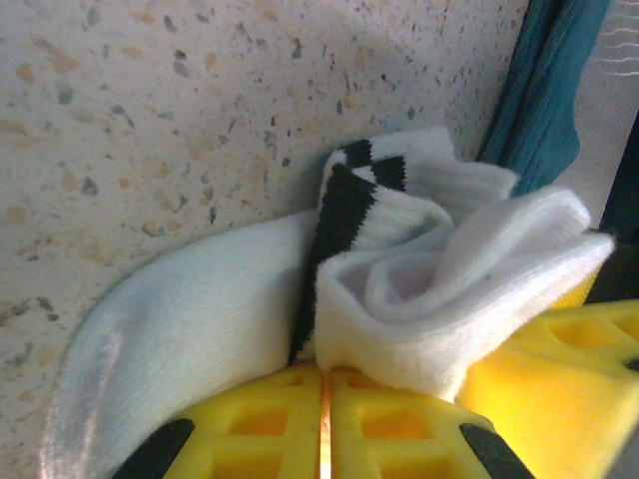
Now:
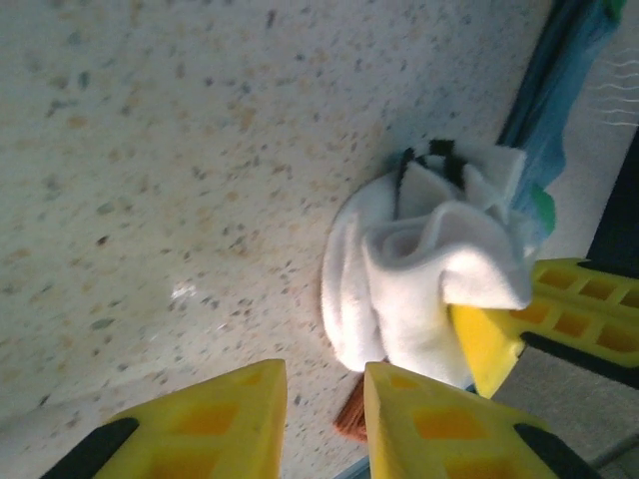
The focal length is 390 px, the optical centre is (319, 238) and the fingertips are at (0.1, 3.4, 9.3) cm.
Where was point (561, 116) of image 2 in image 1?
[575, 81]
